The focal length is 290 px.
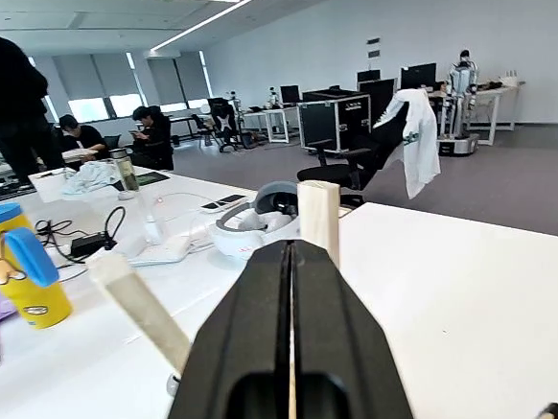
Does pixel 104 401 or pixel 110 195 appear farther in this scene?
pixel 110 195

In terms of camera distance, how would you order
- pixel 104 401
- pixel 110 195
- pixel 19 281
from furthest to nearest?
pixel 110 195, pixel 19 281, pixel 104 401

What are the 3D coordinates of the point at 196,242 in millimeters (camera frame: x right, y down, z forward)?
(-185, 74, 649)

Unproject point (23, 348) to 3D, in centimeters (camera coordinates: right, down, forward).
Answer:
(-35.9, 19.6, 40.4)

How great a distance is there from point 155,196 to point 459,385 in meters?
0.927

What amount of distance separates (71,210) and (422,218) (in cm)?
102.2

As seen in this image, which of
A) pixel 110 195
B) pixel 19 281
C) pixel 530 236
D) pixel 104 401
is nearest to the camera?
pixel 104 401

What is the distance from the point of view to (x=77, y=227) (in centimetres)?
80.2

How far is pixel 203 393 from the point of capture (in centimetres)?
5.0

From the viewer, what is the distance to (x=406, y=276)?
17.78 inches

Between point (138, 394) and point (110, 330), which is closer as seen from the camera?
point (138, 394)

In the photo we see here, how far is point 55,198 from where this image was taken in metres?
1.090

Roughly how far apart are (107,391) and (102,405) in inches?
0.63

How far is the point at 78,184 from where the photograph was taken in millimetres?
1139

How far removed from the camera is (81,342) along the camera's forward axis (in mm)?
402

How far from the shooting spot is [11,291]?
1.326 feet

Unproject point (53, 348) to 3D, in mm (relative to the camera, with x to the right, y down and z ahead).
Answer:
(-312, 193, 399)

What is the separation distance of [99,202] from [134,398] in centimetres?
84.0

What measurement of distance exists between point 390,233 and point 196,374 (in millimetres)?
578

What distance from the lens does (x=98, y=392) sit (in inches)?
12.75

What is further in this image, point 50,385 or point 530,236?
point 530,236

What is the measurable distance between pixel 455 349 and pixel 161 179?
1.074 metres

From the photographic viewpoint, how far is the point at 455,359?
308 millimetres
